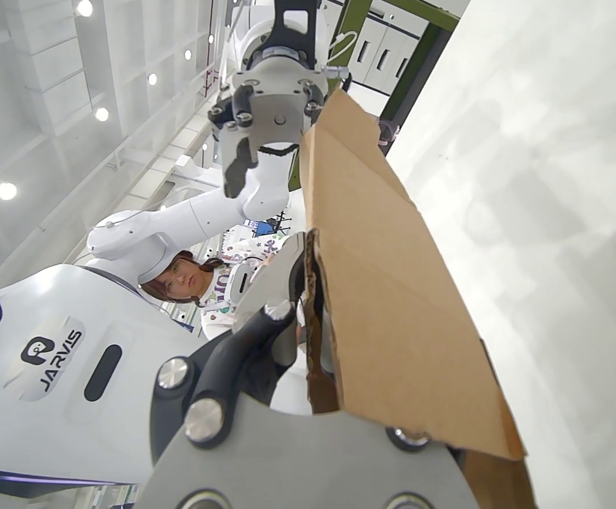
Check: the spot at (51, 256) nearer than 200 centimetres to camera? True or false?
False

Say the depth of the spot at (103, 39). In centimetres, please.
387.2 centimetres

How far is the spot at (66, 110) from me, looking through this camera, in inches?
153.7 inches

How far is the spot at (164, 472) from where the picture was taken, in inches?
2.2 inches

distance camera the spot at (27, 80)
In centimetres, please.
334.1 centimetres

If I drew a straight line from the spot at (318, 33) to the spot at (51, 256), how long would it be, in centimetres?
578.4 centimetres

